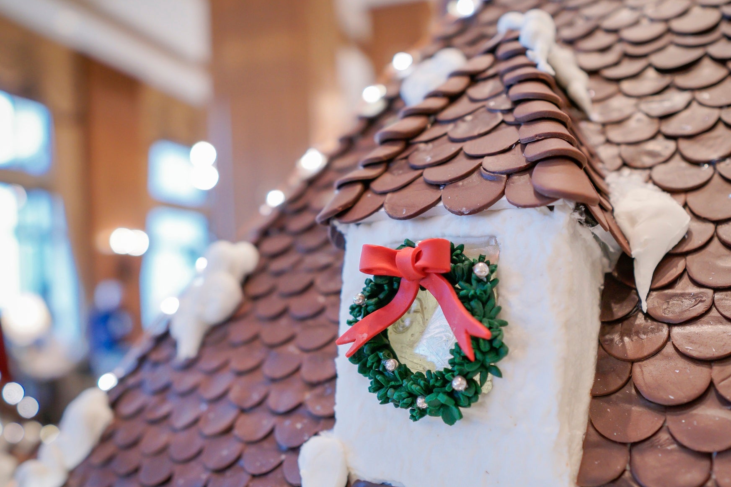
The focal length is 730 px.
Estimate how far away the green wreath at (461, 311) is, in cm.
47.1
